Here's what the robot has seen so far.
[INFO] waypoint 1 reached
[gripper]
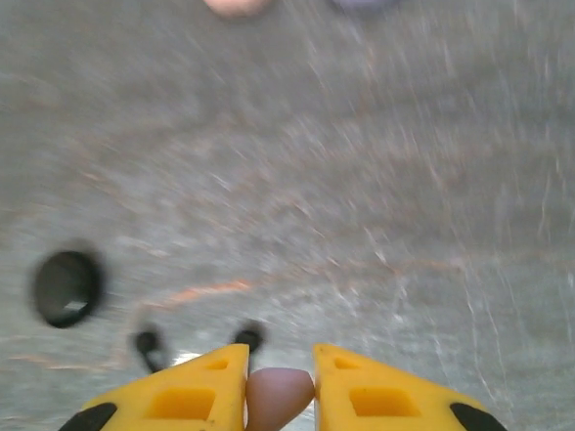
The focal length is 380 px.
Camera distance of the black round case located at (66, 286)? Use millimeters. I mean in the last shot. around 236 mm
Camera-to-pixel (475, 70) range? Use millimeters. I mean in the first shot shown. around 188 mm
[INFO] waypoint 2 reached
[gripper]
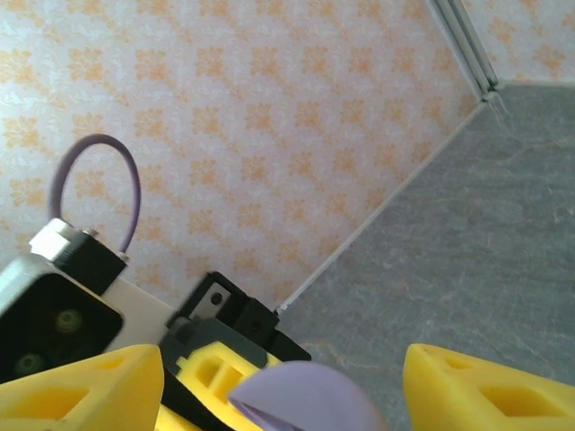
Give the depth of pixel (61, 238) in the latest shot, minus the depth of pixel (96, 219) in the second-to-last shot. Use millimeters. -94 mm
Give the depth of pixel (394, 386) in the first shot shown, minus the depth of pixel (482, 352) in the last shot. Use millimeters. -383 mm
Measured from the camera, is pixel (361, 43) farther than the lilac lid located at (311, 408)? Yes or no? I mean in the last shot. yes
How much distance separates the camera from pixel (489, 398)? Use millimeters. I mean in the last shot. around 69 mm
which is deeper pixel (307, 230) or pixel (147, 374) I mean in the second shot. pixel (307, 230)
